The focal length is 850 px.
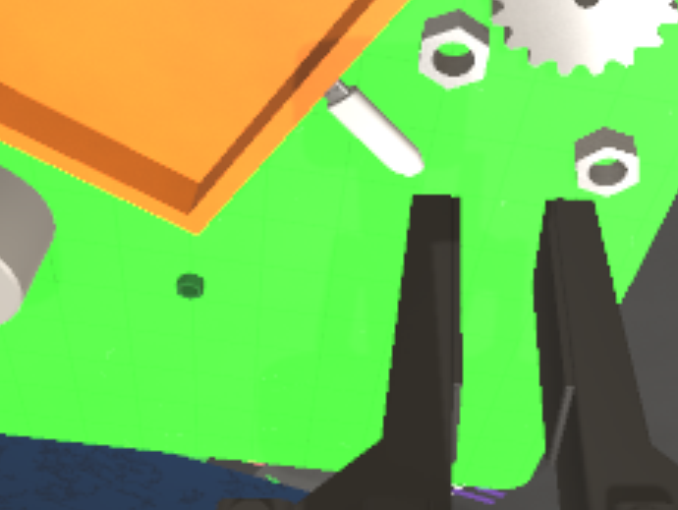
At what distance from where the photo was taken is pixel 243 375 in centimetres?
39.3

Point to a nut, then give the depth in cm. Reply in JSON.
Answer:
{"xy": [455, 66], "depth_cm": 24.5}

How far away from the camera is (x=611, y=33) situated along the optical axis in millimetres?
215

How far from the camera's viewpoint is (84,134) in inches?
11.09

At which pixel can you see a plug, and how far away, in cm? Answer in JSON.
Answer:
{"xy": [372, 128], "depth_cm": 26.6}

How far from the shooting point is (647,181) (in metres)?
0.278
